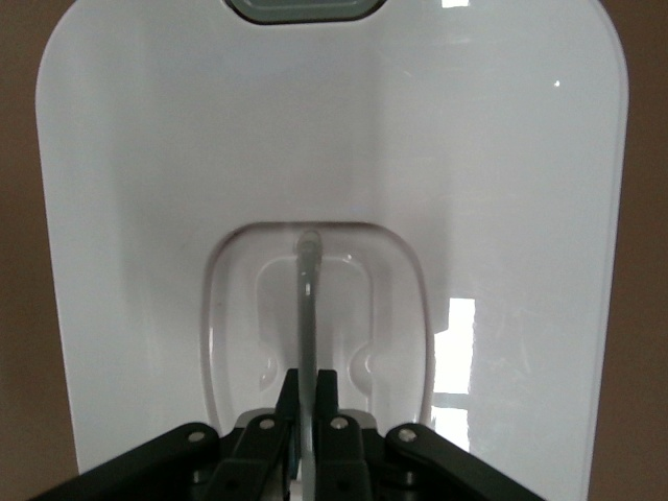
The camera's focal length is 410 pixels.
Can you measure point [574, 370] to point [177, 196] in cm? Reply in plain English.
Somewhere around 17.8 centimetres.
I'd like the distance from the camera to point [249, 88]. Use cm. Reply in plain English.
Somewhere near 14.8 centimetres.
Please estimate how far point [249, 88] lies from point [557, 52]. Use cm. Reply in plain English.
About 11.3 centimetres apart.
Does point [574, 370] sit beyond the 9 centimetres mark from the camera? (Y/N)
Y
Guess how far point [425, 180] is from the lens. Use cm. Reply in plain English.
The depth is 15.1 centimetres.
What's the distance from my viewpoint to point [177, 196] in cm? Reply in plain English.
I'd say 16.2 centimetres.
